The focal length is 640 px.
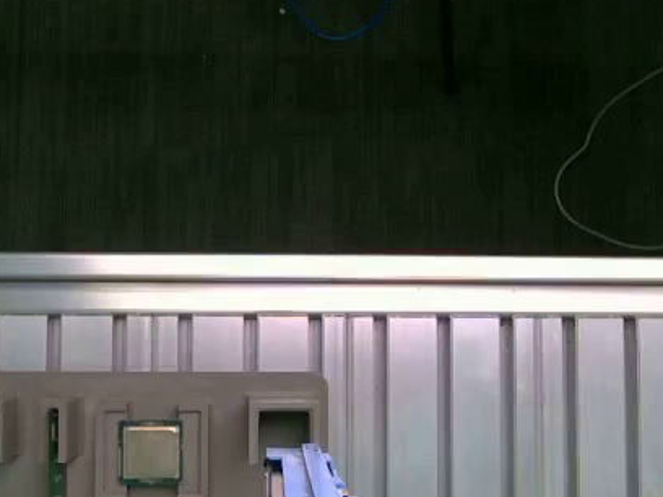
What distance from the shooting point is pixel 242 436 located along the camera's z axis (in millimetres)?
367

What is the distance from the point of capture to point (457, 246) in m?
1.248

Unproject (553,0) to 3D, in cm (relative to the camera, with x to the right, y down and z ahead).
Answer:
(43.4, -48.4, 134.6)

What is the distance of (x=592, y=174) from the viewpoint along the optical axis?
1.302 m

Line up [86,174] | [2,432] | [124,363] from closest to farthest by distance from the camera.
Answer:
[2,432] → [124,363] → [86,174]

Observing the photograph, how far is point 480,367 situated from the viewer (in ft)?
1.312

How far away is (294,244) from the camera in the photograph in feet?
3.976

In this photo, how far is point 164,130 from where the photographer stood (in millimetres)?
1214

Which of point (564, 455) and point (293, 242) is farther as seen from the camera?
point (293, 242)

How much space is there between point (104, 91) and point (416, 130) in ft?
1.958

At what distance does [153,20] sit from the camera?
1242mm

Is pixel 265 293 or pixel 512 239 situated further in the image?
pixel 512 239

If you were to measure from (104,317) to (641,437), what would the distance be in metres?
0.340

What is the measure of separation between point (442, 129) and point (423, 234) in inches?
8.21

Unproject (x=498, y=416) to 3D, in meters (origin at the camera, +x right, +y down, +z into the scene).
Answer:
(0.102, 0.104, 0.397)

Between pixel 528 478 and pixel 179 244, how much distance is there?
2.965ft

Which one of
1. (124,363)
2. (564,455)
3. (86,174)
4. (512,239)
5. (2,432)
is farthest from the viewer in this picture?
(512,239)

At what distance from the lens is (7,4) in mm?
1214

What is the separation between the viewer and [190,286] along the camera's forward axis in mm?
386

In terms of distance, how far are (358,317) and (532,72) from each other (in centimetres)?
106.5

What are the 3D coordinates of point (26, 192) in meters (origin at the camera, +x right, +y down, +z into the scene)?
(-0.569, -0.105, 1.169)

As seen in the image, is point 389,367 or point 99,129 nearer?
point 389,367

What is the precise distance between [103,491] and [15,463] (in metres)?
0.056
